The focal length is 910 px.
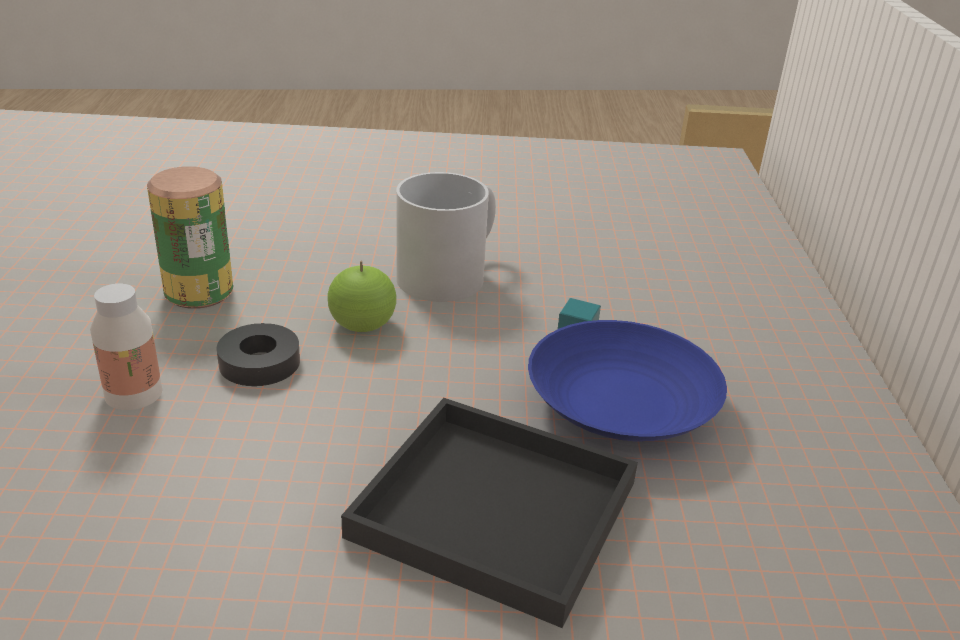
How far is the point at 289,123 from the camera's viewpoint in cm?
330.7

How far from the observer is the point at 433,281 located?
90.1cm

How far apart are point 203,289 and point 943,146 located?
690 millimetres

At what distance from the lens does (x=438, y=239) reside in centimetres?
87.5

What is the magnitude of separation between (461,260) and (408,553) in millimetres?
354

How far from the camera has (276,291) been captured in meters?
0.91

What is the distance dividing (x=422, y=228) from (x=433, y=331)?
0.10 metres

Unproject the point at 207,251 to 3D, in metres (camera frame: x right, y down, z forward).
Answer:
(-0.253, -0.064, 0.850)

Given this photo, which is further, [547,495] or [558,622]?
[547,495]

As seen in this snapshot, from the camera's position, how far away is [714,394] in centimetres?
76.2

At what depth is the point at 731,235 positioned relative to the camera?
1.07m

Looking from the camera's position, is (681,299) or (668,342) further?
(681,299)

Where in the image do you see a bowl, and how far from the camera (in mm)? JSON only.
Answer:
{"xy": [627, 380], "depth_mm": 808}

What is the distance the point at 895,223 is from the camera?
90.4cm

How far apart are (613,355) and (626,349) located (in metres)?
0.01

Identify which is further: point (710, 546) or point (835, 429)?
point (835, 429)

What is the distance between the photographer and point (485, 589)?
0.60 meters

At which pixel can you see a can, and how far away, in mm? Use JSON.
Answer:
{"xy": [191, 236], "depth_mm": 835}

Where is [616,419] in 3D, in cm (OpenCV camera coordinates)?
(11.3, 8.3, 76.0)
